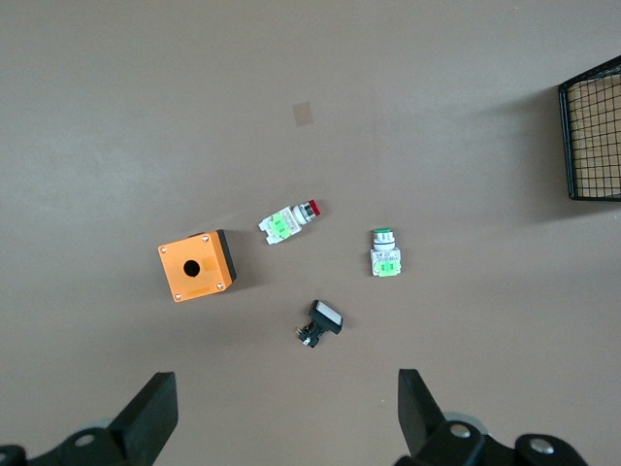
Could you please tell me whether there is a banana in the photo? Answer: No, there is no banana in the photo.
How far forward until the jaws are level with the red button at pixel (x=289, y=221)? Answer: 350 mm
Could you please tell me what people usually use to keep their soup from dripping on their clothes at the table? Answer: People usually use a napkin.
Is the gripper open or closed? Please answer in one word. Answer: Open
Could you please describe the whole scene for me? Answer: Several small parts lie on a plain grey-beige surface, including an orange box with a round black hole, two white and green push-button parts with red and green ends, and a small black part with a pale rectangle on it. A black wire mesh basket is partly visible at the right edge. Two dark gripper fingers reach in from the bottom of the view.
How far would my fingertips travel in a straight line to get to the orange box at pixel (x=196, y=267)? Answer: 369 mm
Relative to the TCP, is the red button at pixel (x=289, y=221) off to the right? Write 1 for yes and 0 for no. Answer: 0
Up or down, and how much, to bring the fingers in line with the red button at pixel (x=289, y=221) in the wrist camera picture? Answer: up by 53 mm
